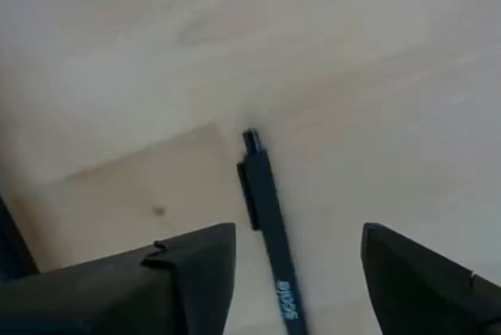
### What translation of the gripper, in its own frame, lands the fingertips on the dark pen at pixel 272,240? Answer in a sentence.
Head 0.1 centimeters to the left, 2.8 centimeters down and 4.7 centimeters forward.

